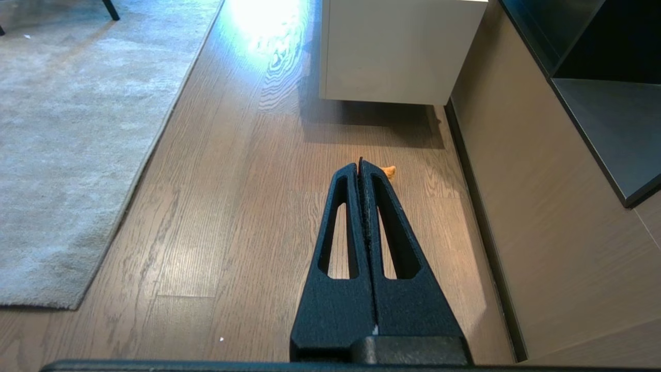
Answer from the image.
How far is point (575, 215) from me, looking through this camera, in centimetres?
55.5 centimetres.
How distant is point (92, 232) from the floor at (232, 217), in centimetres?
32.3 centimetres.
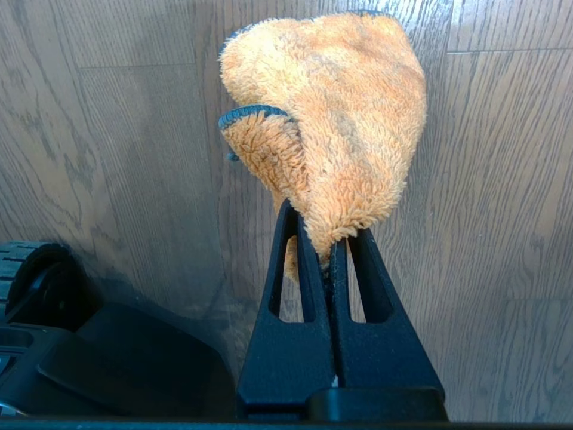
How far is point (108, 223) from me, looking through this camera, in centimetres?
49.0 centimetres.
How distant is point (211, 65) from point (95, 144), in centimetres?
16.7 centimetres.
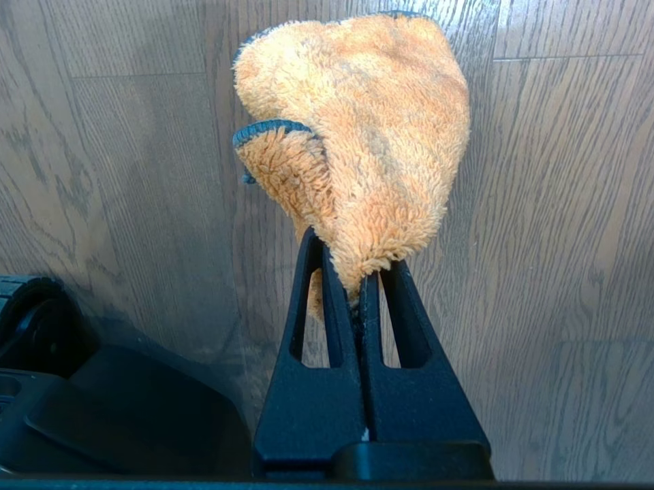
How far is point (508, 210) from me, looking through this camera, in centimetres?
45.4 centimetres.
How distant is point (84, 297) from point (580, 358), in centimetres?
60.3 centimetres.
